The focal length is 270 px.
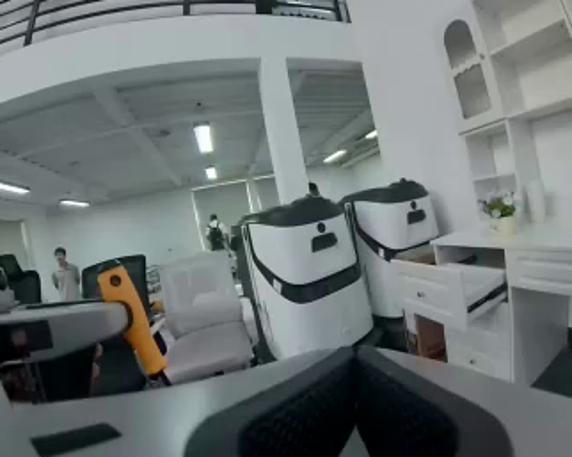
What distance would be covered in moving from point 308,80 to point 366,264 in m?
2.509

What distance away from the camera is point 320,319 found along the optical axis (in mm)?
1310

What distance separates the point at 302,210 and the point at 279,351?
0.767 metres

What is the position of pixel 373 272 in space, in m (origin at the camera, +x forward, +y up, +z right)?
(1.586, -0.280, 0.533)

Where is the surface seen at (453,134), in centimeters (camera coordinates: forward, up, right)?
(143.3, 61.8, 104.6)

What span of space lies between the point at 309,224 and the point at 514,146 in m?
1.051

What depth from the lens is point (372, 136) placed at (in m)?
4.351

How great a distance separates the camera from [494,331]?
2.714 feet

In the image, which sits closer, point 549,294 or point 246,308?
point 549,294

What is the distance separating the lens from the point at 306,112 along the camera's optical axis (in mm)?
4160

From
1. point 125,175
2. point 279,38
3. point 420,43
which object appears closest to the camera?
point 420,43

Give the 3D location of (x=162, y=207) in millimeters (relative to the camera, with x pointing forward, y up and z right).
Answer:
(5050, 382, -2305)

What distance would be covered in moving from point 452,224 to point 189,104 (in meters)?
3.251

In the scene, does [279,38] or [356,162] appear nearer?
[279,38]

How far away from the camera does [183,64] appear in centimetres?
199.4

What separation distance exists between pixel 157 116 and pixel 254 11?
1.822m

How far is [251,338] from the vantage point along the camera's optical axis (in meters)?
1.519

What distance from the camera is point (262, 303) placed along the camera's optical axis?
4.789ft

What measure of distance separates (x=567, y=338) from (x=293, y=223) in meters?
1.640

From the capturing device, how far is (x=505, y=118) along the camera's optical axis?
872 millimetres

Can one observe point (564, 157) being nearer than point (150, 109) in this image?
Yes

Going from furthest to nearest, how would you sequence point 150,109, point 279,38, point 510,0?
1. point 150,109
2. point 279,38
3. point 510,0

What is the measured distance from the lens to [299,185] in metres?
2.162
